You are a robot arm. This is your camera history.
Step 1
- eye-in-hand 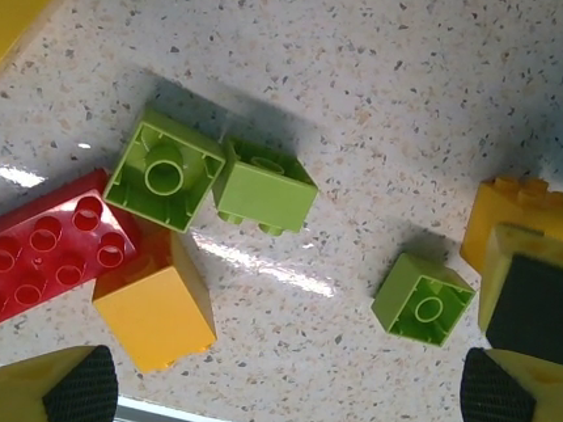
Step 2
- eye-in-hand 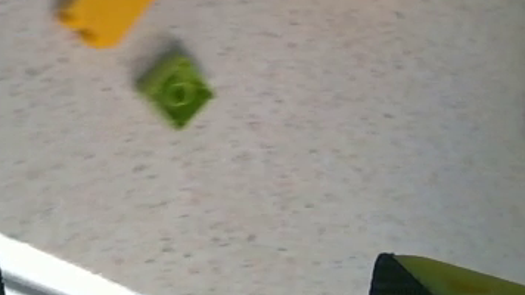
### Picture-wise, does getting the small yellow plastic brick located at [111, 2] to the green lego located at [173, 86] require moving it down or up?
Down

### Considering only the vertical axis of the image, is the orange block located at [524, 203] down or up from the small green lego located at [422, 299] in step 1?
Up

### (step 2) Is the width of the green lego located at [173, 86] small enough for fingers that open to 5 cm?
Yes

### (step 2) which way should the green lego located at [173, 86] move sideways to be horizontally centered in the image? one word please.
Right

